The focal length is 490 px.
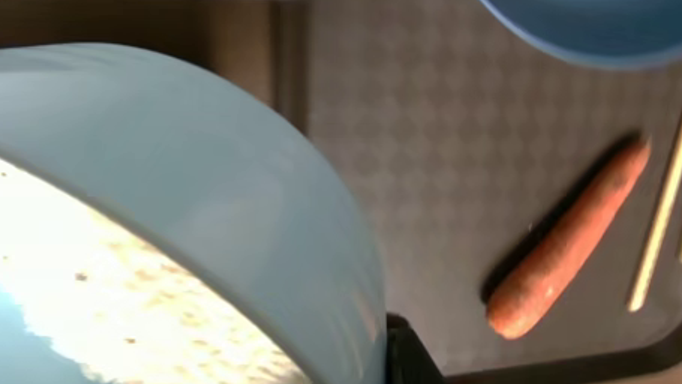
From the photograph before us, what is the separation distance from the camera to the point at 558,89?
0.25 metres

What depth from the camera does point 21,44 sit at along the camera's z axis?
0.20 meters

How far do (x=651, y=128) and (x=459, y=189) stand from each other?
0.12m

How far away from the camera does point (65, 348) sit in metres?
0.13

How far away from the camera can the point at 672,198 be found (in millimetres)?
286

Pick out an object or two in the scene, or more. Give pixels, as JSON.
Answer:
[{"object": "bowl", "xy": [120, 194]}]

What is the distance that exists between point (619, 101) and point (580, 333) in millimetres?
154

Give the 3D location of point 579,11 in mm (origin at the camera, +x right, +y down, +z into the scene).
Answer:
(109, -83, 212)

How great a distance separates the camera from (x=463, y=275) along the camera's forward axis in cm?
27.6

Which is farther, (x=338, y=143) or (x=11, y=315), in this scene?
(x=338, y=143)

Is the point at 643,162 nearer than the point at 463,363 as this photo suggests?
Yes

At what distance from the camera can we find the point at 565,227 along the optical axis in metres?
0.26

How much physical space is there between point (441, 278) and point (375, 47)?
0.13m

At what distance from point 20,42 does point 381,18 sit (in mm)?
146

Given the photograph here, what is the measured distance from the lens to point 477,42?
0.756ft

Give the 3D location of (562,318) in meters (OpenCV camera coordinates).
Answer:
(0.142, 0.081, 0.303)

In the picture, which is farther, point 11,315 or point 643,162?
point 643,162

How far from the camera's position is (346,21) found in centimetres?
21.6
